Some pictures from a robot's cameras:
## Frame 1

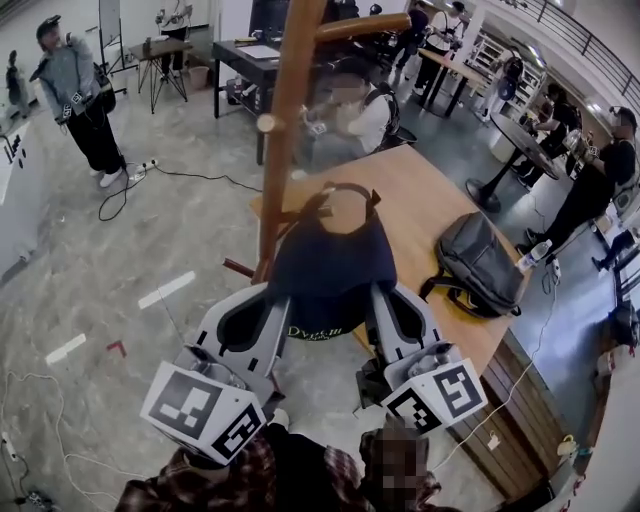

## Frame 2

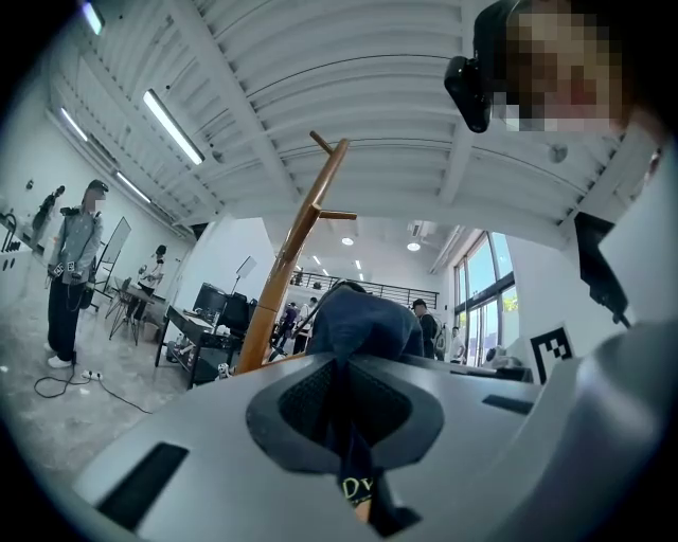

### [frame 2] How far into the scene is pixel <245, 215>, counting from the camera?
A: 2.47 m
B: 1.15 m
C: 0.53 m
A

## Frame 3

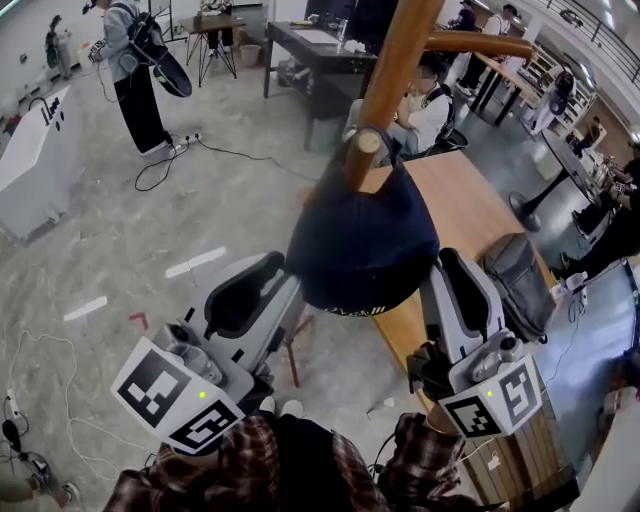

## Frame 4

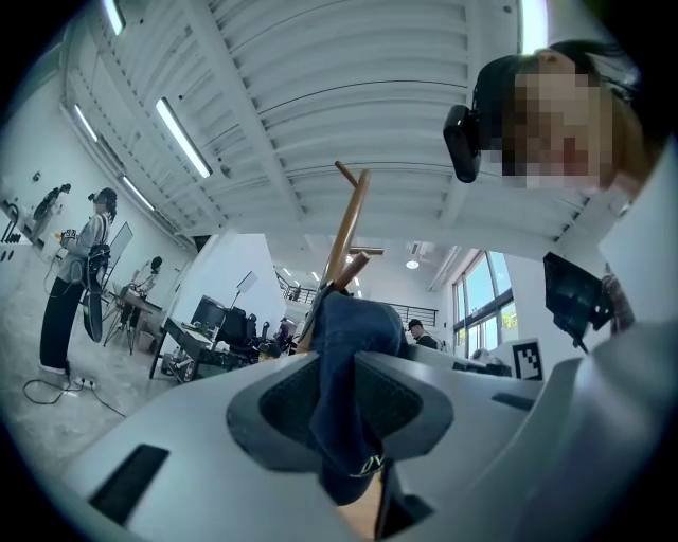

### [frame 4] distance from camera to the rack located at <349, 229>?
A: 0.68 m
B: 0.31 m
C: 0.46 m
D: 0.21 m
B

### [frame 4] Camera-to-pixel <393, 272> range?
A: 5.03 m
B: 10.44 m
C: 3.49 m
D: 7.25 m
D

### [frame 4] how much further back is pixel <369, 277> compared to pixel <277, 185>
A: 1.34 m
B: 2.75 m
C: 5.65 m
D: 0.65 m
C

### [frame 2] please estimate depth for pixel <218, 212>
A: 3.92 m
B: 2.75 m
B

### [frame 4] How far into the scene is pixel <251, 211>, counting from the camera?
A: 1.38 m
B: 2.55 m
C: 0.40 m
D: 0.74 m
B

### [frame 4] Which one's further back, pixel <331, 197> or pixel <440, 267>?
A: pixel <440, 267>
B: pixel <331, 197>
A

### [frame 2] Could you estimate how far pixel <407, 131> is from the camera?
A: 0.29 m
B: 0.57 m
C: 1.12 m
C

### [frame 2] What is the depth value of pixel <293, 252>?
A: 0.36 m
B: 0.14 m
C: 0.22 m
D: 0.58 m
C

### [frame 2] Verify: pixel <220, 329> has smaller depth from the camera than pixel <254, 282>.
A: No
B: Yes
B

